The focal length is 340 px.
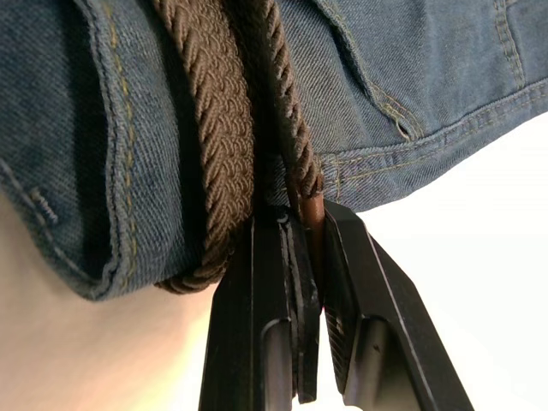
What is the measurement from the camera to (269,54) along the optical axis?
0.249 ft

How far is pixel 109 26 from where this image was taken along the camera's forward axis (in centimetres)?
6.4

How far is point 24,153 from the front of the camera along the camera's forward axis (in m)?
0.067

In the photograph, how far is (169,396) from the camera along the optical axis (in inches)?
4.27

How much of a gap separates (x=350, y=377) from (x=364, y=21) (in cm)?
13.2

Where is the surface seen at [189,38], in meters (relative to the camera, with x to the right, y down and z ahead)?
(-0.018, -0.035, 0.070)

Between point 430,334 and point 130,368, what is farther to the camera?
point 130,368

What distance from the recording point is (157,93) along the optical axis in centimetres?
7.1

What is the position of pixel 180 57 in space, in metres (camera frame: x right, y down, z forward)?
(-0.020, -0.032, 0.073)

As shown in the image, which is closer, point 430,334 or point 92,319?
point 430,334

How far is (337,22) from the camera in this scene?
0.123 meters

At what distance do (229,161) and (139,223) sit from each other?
0.024 metres

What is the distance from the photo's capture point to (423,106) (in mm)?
161

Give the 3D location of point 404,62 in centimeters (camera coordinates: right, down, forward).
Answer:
(6.1, -6.5, 15.4)

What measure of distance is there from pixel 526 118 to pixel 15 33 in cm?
28.9

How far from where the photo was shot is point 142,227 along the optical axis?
0.232 feet

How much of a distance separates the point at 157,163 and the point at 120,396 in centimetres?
7.6

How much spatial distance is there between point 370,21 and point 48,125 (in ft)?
0.419

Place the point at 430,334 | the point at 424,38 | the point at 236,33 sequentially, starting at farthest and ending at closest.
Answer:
the point at 424,38
the point at 236,33
the point at 430,334

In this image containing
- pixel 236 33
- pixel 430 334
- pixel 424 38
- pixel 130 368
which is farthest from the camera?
pixel 424 38

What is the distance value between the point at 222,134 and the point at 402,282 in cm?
4.9

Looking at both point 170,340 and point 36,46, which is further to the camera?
point 170,340

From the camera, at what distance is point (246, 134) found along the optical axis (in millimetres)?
79
